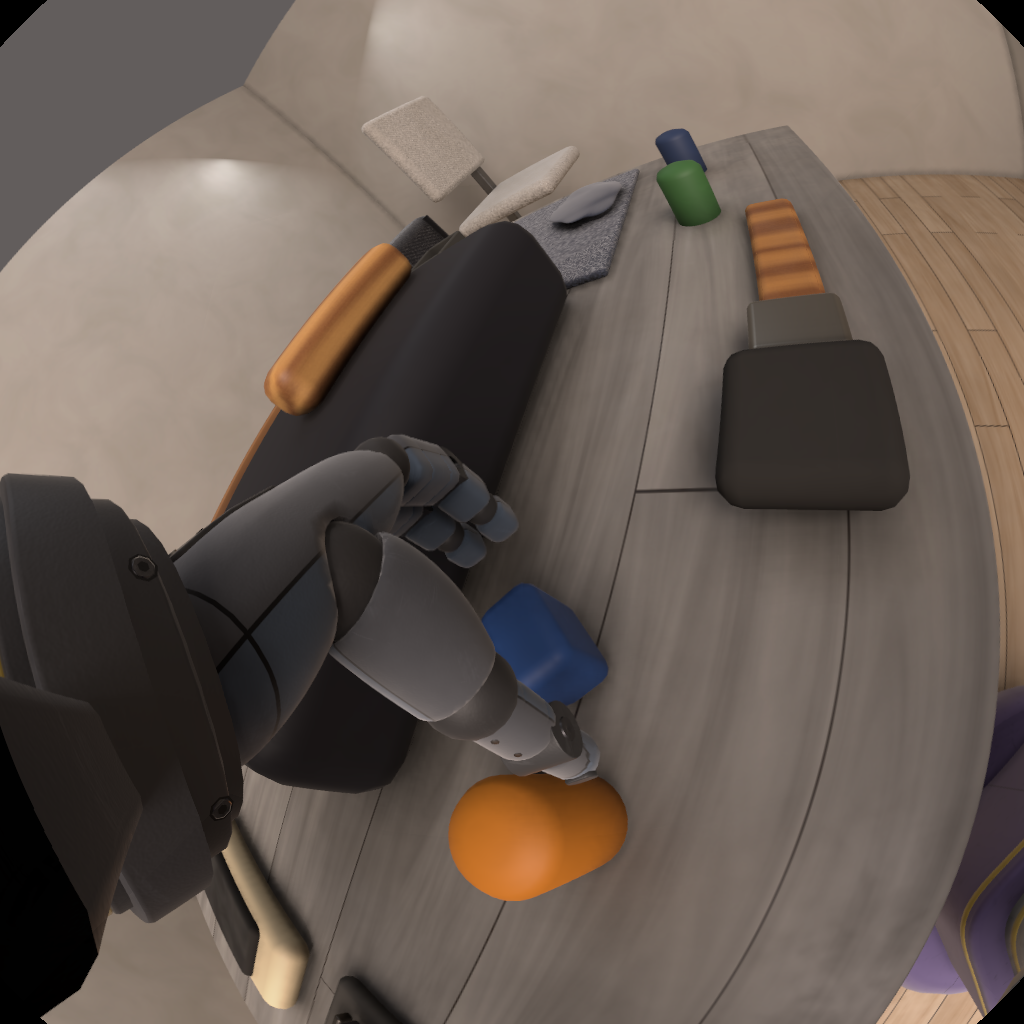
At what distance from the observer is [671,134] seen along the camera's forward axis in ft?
1.160

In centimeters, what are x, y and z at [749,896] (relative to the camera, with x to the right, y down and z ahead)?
(9.5, 15.4, 9.6)

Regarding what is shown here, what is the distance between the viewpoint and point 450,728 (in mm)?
80

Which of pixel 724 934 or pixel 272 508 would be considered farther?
pixel 724 934

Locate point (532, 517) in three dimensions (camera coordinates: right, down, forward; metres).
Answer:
(0.014, 0.004, 0.275)

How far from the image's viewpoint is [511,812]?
4.59 inches

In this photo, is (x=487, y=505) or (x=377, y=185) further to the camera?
(x=377, y=185)

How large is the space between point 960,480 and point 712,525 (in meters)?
0.138

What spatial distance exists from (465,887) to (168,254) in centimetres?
258.6

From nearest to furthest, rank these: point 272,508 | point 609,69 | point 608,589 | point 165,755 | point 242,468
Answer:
1. point 165,755
2. point 272,508
3. point 608,589
4. point 242,468
5. point 609,69

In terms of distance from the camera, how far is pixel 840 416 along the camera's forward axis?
13.0 centimetres

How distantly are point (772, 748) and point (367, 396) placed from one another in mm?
279

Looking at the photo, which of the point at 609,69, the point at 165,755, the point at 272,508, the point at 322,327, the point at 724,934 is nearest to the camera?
the point at 165,755

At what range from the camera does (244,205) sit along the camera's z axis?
158.0cm

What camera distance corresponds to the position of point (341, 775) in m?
0.181

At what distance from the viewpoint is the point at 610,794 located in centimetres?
15.0

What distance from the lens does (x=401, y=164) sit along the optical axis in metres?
1.136

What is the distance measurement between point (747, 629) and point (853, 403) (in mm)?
109

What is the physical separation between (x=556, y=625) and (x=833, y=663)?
4.82 inches

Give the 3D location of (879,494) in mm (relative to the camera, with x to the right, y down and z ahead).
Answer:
(138, -7, 114)

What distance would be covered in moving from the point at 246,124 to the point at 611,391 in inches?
124.20

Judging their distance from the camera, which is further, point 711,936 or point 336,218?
point 336,218

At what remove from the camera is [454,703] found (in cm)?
7.6
